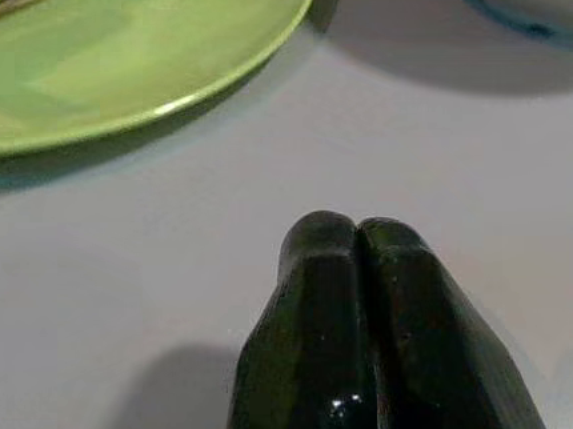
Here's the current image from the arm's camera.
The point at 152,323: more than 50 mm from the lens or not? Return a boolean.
True

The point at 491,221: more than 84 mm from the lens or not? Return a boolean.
True

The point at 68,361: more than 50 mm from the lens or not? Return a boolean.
True

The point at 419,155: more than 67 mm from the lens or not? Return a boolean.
True

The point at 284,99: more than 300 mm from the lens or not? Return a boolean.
False

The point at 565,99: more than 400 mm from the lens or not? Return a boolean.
False

